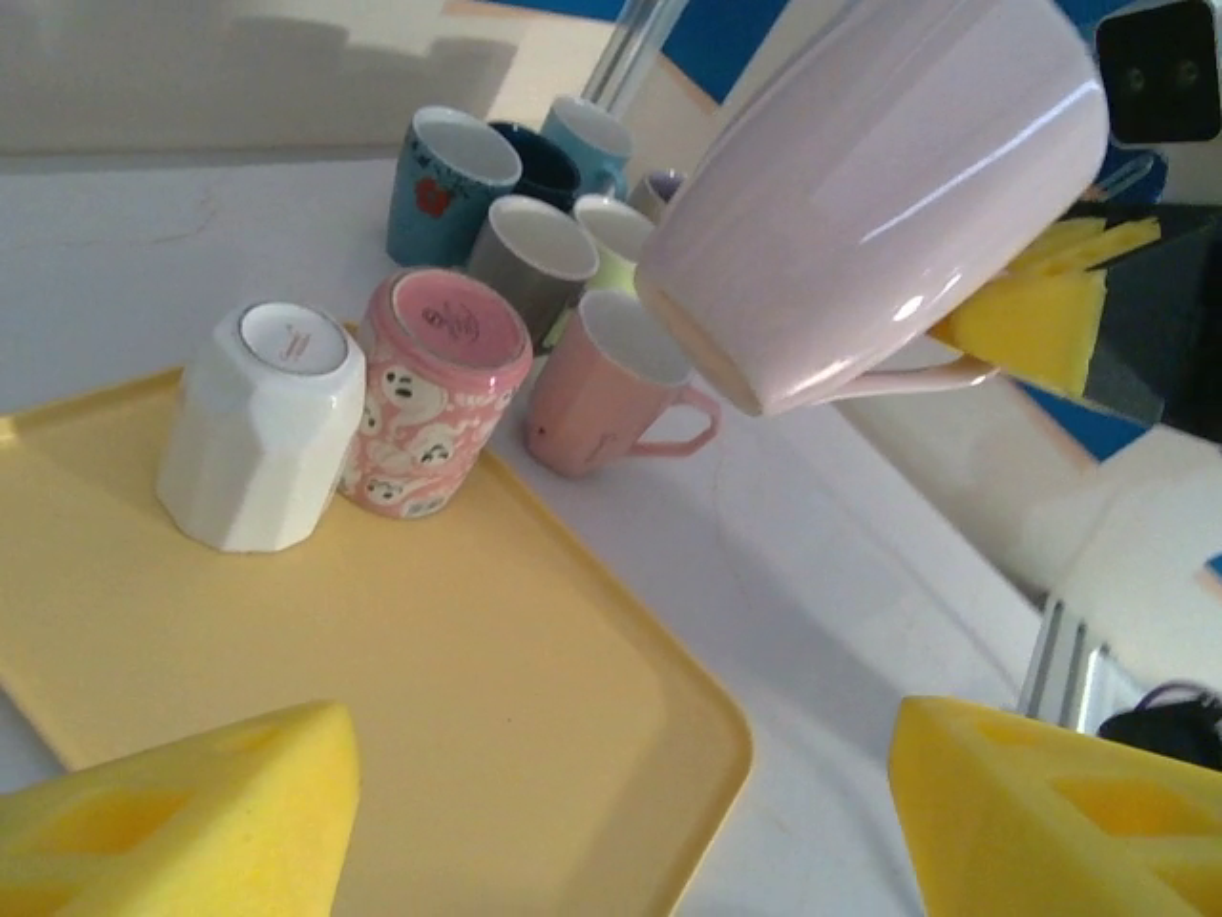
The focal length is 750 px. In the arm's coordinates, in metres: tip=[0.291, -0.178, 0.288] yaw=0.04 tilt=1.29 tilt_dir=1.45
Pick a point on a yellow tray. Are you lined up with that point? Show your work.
Yellow tray: at (558, 763)
Spot straight below the gripper: below the picture
Error right in the picture ≈ 0.110 m
Error up in the picture ≈ 0.123 m
Picture right, in the arm's axes = (cos(yaw), sin(yaw)) = (cos(0.04), sin(0.04)) = (0.999, 0.040)
Picture up, in the arm's axes = (-sin(yaw), cos(yaw)) = (-0.040, 0.999)
Move = error right × picture right + error up × picture up = 0.110 × (0.999, 0.040) + 0.123 × (-0.040, 0.999) = (0.105, 0.127) m
New position = tip + move = (0.291, -0.178) + (0.105, 0.127) = (0.396, -0.051) m
Distance to move = √(0.105² + 0.127²) = 0.165 m
Lined up (within 0.02 m)? 0.165 ≥ 0.02, so no
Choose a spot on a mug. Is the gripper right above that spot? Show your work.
Mug: at (613, 377)
Spot straight below the gripper: below the picture
Error right in the picture ≈ 0.086 m
Error up in the picture ≈ 0.306 m
Picture right, in the arm's axes = (cos(yaw), sin(yaw)) = (cos(0.04), sin(0.04)) = (0.999, 0.040)
Picture up, in the arm's axes = (-sin(yaw), cos(yaw)) = (-0.040, 0.999)
Move = error right × picture right + error up × picture up = 0.086 × (0.999, 0.040) + 0.306 × (-0.040, 0.999) = (0.074, 0.309) m
New position = tip + move = (0.291, -0.178) + (0.074, 0.309) = (0.365, 0.131) m
Distance to move = √(0.074² + 0.309²) = 0.318 m
Lined up (within 0.02 m)? 0.318 ≥ 0.02, so no
